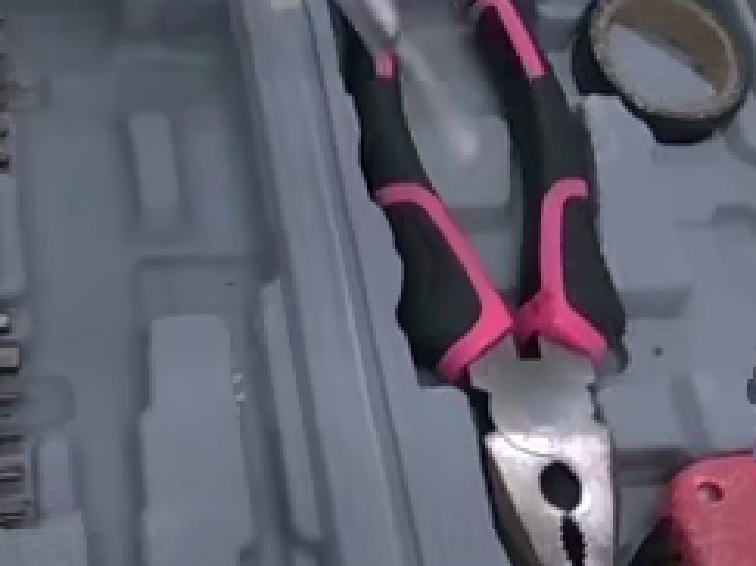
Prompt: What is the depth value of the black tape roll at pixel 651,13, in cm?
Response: 30.7 centimeters.

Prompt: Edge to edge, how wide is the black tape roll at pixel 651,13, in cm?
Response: 4.2 centimeters.

